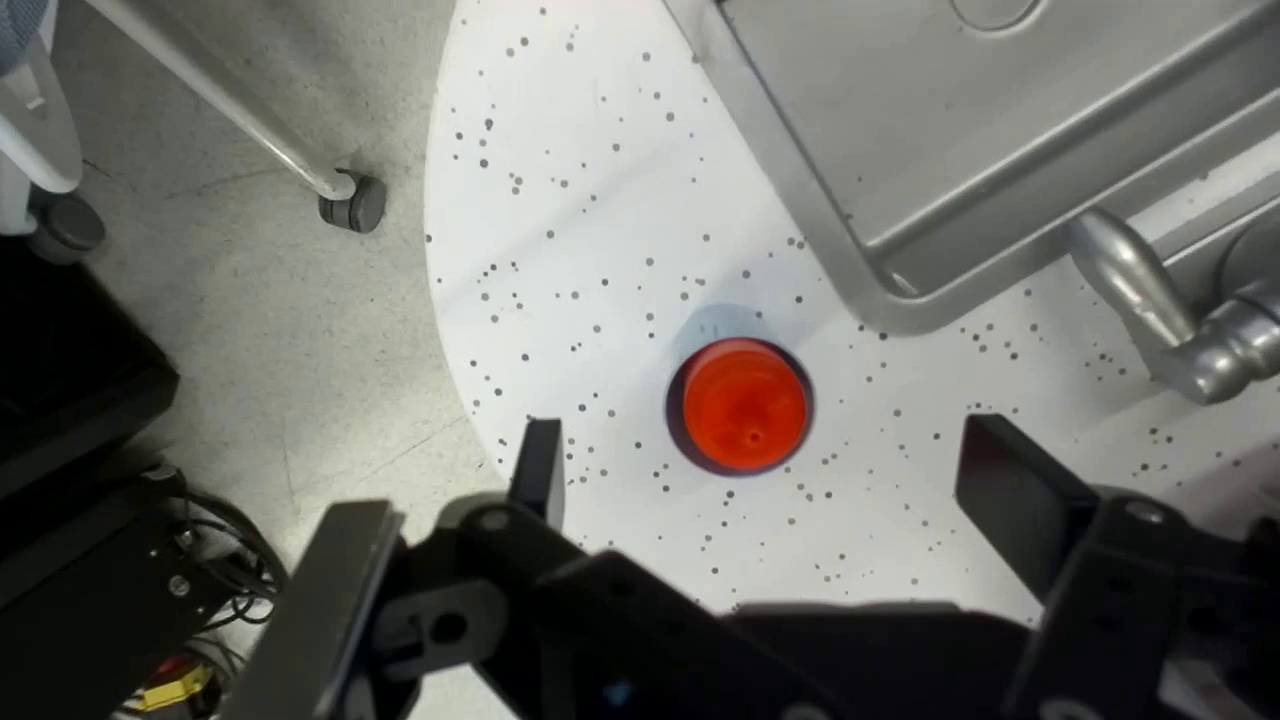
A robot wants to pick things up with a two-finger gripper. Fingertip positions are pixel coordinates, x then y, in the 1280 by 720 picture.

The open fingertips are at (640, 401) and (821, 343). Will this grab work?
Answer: Yes

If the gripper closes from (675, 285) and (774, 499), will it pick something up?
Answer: Yes

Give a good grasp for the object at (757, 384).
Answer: [[630, 405], [846, 377]]

